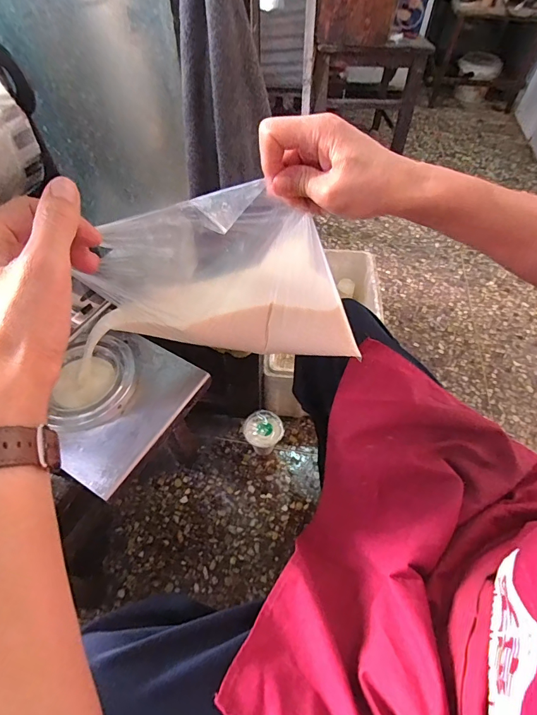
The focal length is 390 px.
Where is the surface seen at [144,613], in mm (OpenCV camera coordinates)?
(-126, 262, 401)

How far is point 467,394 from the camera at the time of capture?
107.2 cm

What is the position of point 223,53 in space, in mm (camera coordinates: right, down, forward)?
(-40, -276, 355)

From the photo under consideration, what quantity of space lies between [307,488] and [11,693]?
0.828m

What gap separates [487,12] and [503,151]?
62.6 centimetres

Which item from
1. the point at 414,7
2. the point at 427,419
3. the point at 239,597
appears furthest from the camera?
the point at 414,7

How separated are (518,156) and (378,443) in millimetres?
1979

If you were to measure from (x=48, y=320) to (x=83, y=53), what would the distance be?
0.384 m

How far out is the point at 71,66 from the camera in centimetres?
43.8

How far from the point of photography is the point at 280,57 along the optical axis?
5.874 feet

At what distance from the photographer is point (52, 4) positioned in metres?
0.394

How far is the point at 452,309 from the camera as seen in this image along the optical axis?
125.5 centimetres

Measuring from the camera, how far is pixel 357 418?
52.8 centimetres

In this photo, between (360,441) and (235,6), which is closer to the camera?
(235,6)

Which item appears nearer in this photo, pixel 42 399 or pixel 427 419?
pixel 42 399

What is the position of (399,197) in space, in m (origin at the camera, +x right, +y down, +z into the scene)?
(0.108, -0.131, 0.321)

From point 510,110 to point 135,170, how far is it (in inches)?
92.27

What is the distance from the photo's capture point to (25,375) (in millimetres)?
214

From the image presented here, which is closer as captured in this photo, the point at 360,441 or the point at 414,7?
the point at 360,441

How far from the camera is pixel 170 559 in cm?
84.4

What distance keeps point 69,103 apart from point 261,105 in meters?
0.245

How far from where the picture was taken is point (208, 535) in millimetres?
872

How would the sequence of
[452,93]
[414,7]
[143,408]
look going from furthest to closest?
[452,93], [414,7], [143,408]
